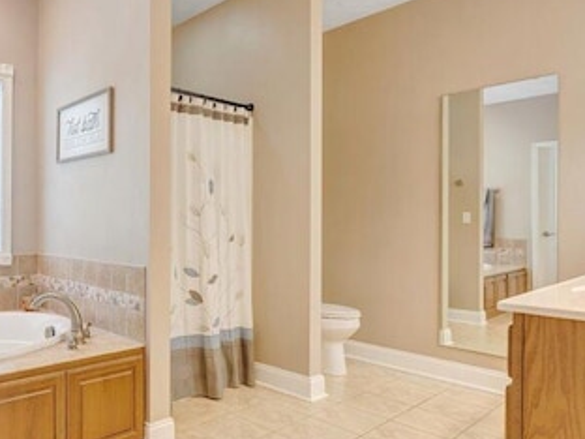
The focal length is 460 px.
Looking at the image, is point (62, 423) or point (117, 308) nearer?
point (62, 423)

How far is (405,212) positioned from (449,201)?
0.30 m

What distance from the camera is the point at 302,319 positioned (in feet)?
10.2

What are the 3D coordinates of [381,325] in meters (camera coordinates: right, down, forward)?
(0.64, 0.84, 3.95)

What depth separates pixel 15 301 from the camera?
284 centimetres

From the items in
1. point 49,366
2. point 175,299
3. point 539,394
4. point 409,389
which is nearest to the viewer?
point 539,394

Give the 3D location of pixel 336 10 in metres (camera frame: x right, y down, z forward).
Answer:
(0.29, -1.68, 3.95)

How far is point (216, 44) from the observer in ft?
12.1

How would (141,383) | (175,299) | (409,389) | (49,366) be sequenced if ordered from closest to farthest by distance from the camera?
1. (49,366)
2. (141,383)
3. (175,299)
4. (409,389)

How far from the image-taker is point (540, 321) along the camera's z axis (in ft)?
4.51

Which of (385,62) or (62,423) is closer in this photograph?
(62,423)

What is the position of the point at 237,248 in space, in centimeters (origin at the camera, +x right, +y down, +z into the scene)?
(-41, 20, 322)

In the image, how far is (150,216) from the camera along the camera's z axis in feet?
7.24

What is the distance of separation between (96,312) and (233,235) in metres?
1.10

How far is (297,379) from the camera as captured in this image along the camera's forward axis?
3.12m

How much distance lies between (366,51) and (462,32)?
71 cm

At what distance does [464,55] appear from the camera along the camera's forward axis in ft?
12.0

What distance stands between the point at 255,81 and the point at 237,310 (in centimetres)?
164

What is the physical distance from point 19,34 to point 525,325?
10.9 feet

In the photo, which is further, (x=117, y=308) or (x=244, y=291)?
(x=244, y=291)

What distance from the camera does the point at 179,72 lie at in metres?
3.97

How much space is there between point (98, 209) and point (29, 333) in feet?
3.12

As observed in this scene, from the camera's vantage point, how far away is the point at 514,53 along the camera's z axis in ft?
11.4
